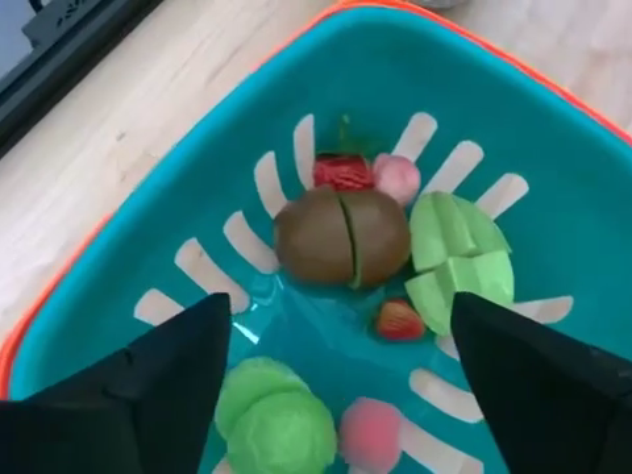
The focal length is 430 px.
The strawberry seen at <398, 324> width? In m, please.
0.022
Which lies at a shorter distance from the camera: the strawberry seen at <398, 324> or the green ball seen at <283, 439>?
green ball
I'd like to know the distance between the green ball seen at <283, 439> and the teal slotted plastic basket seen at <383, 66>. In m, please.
0.163
